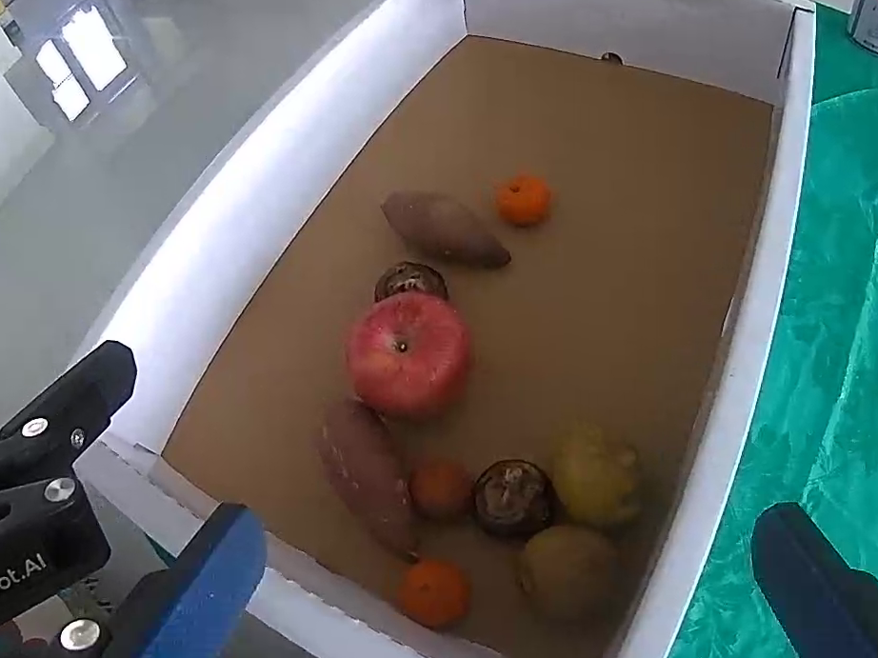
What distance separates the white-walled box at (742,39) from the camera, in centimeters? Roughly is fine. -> Close to 38cm.
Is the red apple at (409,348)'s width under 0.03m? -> No.
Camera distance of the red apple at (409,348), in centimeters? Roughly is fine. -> It's about 29cm away.
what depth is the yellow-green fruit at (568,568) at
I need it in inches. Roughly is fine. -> Looks like 10in.
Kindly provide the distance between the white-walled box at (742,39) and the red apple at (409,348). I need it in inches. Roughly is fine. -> Around 13in, point to point.
